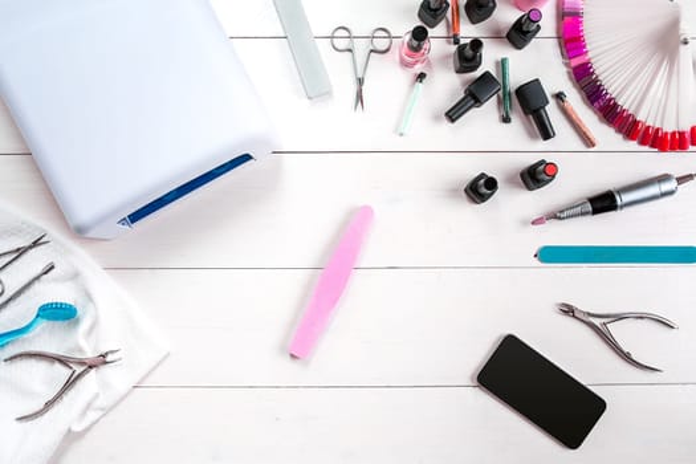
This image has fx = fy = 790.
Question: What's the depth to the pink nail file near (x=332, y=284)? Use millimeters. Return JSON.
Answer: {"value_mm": 794}

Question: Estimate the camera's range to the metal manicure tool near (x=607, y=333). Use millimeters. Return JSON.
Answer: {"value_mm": 817}

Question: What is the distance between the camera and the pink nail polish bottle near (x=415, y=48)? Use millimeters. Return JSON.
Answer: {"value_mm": 780}

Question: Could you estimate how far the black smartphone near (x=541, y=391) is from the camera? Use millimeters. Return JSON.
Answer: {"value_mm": 809}

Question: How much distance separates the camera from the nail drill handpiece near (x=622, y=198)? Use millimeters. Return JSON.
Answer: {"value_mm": 804}

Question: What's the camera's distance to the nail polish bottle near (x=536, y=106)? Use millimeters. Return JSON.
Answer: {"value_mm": 799}

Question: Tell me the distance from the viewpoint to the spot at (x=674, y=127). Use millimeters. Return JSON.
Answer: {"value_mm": 825}

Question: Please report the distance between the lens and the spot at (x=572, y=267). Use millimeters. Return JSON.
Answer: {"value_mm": 824}

